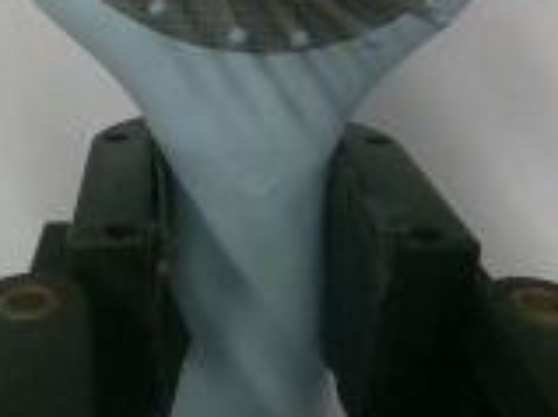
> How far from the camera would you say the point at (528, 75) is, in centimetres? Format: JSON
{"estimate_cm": 17.0}
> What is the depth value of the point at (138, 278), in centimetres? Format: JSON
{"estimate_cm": 7.3}
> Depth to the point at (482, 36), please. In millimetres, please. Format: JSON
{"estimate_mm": 169}
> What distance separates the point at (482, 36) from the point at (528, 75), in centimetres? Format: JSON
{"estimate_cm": 1.3}
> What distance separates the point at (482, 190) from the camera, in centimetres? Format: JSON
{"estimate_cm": 16.5}
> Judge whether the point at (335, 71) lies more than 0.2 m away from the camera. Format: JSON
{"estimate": false}
